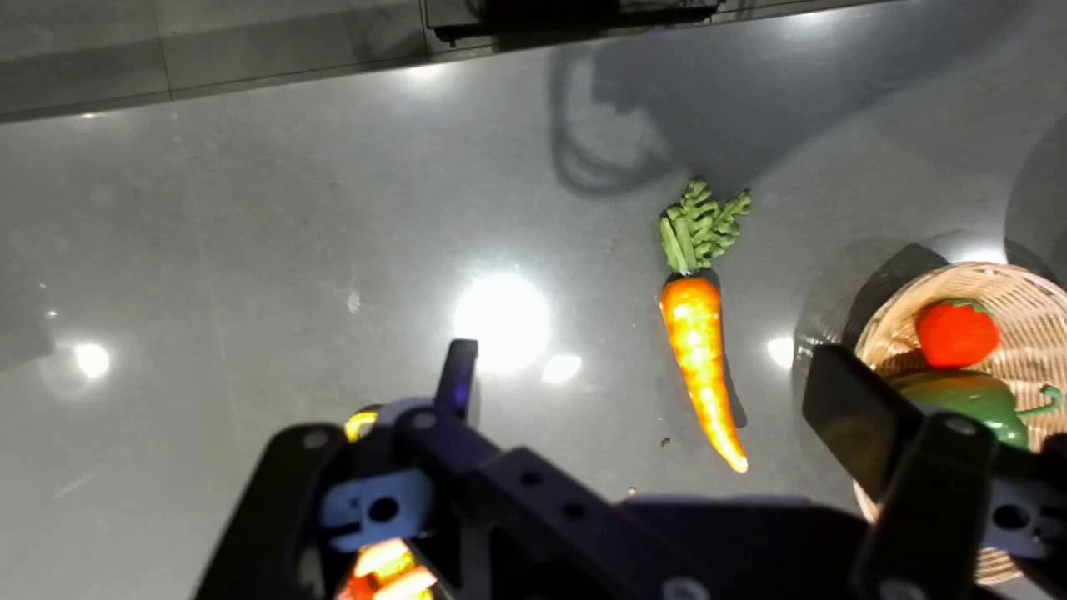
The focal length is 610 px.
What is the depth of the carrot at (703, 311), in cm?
44.0
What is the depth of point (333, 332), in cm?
49.9
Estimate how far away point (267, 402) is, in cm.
51.4
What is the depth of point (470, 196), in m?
0.47
